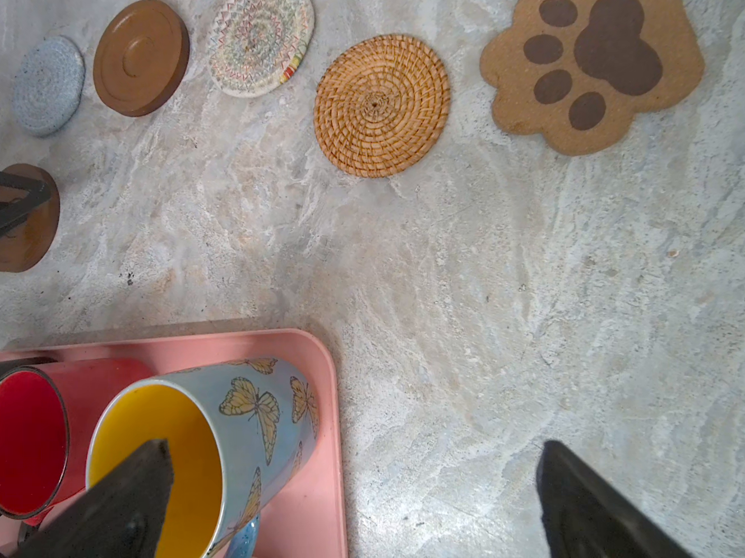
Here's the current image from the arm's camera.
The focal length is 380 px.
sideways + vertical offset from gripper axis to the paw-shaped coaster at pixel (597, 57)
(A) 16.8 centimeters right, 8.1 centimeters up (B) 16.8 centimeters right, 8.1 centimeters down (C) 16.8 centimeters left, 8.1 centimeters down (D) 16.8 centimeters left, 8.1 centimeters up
(A)
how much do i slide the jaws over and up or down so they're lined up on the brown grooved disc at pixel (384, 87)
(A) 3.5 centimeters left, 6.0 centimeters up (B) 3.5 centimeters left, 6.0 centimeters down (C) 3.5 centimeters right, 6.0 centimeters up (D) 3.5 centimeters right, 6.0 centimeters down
(C)
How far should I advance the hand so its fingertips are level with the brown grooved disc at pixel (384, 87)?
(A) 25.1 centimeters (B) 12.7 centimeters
(A)
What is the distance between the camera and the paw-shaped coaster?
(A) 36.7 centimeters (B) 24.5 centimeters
(B)
